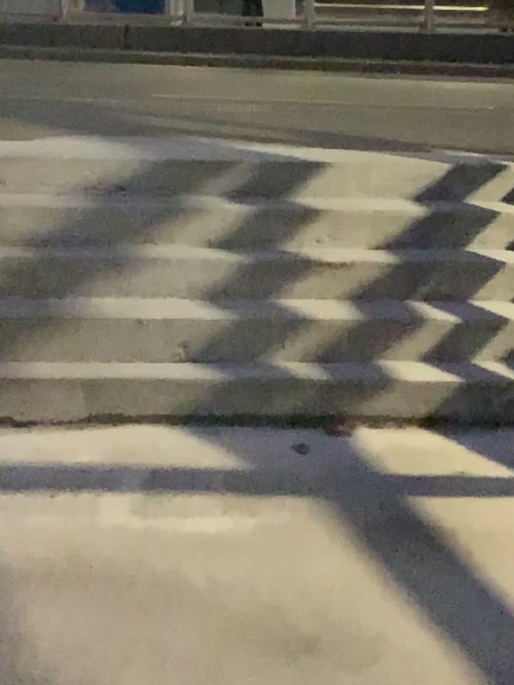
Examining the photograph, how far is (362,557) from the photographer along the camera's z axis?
3773 mm

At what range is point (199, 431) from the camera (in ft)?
15.8

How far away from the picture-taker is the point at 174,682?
3.06 m

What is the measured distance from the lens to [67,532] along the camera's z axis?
3.92 metres

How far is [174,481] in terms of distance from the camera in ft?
14.2

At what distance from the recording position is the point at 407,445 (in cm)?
472
